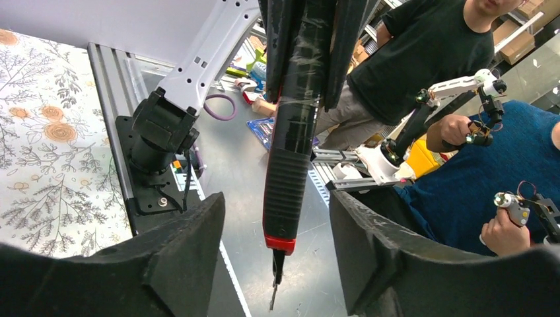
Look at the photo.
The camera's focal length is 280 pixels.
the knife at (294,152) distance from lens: 11.1 cm
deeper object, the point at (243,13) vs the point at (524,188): the point at (524,188)
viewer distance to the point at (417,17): 134.6 cm
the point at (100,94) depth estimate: 52.5 cm
